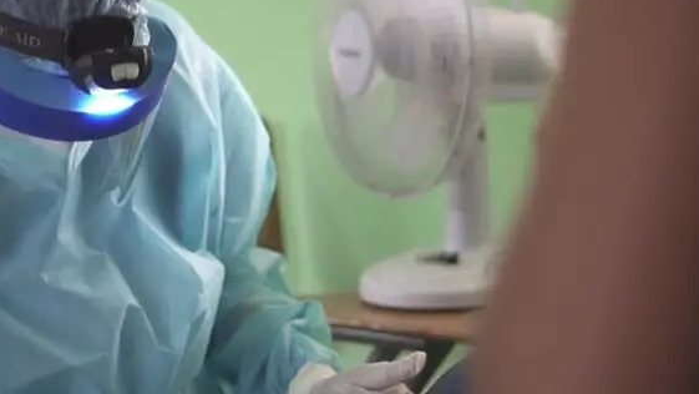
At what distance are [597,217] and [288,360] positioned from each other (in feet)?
4.42

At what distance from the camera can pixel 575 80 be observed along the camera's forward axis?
0.48 metres

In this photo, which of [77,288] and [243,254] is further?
[243,254]

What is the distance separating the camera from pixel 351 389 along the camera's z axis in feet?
5.21

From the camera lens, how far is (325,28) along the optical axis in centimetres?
198

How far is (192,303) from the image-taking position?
1727 millimetres

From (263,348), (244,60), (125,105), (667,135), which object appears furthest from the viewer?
(244,60)

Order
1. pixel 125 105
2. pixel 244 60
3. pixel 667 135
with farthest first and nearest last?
pixel 244 60, pixel 125 105, pixel 667 135

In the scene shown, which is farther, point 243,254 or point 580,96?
point 243,254

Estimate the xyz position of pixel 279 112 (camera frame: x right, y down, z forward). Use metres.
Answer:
(-0.11, -0.14, 2.49)

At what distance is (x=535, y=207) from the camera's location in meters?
0.49

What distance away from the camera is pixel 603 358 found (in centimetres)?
47

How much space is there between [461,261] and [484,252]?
34 mm

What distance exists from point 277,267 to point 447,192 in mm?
241

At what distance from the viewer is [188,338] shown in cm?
174

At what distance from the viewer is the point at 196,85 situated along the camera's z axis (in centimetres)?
183

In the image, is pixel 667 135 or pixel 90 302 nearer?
pixel 667 135

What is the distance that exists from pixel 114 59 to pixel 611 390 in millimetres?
1094

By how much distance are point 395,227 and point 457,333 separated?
1.61 feet

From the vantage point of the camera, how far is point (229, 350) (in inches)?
72.9

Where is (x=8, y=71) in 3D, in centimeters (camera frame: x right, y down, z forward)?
(-33, -12, 147)

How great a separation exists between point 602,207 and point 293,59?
2.02m

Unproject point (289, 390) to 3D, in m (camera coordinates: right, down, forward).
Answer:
(-0.07, 0.23, 1.78)
